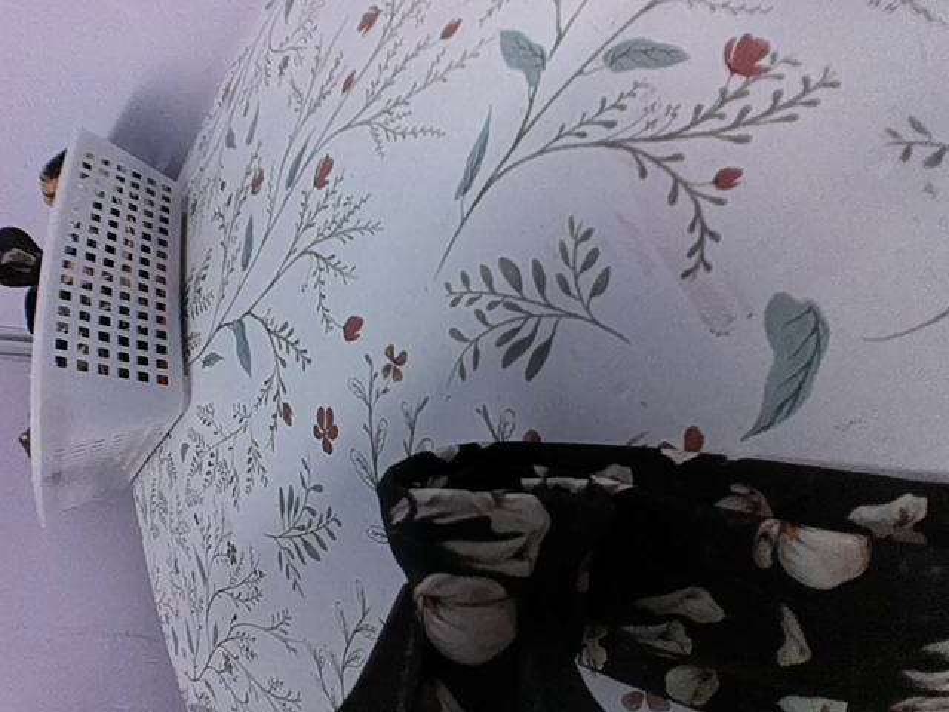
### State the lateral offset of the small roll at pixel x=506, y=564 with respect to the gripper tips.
0.005 metres to the right

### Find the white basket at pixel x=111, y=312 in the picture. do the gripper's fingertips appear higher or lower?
lower

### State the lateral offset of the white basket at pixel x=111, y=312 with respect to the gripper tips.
0.219 metres to the left

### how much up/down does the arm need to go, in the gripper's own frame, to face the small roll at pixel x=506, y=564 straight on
0.026 metres up

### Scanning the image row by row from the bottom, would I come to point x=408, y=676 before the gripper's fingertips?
yes

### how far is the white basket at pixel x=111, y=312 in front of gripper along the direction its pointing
0.177 metres

